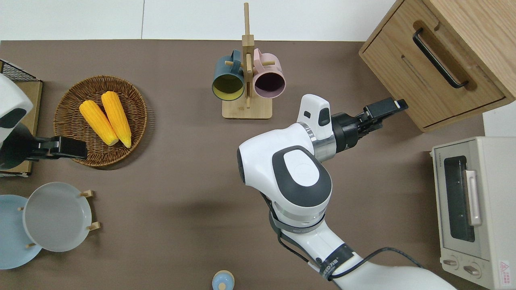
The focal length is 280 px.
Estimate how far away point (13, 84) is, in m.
0.364
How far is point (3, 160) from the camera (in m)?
0.385
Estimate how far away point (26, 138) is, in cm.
40.8
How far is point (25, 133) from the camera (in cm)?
41.0
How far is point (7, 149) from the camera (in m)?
0.381
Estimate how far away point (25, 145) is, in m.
0.406
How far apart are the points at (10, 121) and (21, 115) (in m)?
0.014
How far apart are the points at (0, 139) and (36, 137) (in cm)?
9.8
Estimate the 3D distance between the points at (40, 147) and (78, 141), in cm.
5.2
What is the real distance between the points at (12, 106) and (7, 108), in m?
0.006
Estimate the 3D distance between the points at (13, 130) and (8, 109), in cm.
5.7
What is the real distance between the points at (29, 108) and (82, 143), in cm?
12.5
